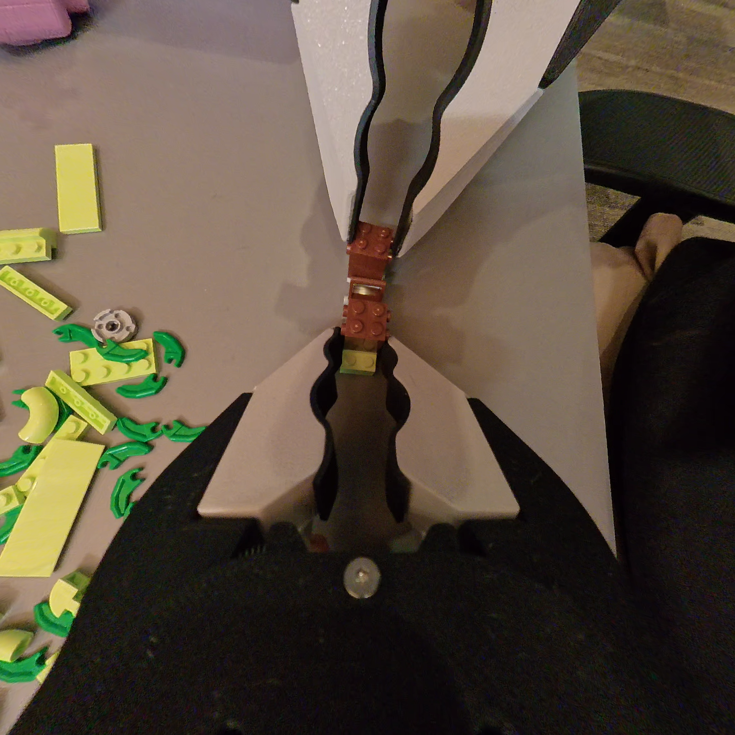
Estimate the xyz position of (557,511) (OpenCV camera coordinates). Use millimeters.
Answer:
(40, 30, 64)

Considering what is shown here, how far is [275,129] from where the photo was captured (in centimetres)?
17.4

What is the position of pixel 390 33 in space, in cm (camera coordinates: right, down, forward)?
(1.5, -21.9, 20.2)

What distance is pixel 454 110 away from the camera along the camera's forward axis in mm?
87

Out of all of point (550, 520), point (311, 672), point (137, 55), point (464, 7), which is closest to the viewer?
point (311, 672)

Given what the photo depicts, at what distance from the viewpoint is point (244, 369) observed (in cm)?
14.3

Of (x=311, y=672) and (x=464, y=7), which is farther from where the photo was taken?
(x=464, y=7)

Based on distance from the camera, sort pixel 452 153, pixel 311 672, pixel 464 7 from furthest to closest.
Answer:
1. pixel 464 7
2. pixel 452 153
3. pixel 311 672

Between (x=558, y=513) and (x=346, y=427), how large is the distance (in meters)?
0.09

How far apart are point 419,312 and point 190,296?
113 mm

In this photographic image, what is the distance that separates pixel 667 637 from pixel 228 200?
276mm

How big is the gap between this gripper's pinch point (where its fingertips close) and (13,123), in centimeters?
20.6

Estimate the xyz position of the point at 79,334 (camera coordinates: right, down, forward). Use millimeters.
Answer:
(-125, -15, 134)

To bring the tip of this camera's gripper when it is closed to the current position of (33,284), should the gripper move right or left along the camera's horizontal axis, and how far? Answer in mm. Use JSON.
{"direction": "left", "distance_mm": 145}

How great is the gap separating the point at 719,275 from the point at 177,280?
0.28 meters

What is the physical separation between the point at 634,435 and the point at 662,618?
0.244 ft

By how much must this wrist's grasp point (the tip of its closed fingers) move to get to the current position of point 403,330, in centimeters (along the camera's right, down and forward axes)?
(1.8, -0.5, 0.6)

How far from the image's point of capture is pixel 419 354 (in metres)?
0.16

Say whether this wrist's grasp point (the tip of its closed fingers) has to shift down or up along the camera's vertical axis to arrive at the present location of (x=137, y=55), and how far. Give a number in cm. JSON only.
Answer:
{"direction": "up", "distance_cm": 15.9}

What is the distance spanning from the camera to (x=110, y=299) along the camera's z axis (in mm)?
142

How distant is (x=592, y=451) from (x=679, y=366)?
0.194ft

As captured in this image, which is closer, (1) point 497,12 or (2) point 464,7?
(1) point 497,12

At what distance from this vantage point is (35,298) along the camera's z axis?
0.439 ft

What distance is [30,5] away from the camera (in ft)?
0.49

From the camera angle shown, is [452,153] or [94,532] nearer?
[452,153]

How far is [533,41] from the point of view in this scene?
7.5 cm

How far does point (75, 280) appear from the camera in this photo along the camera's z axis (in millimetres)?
141
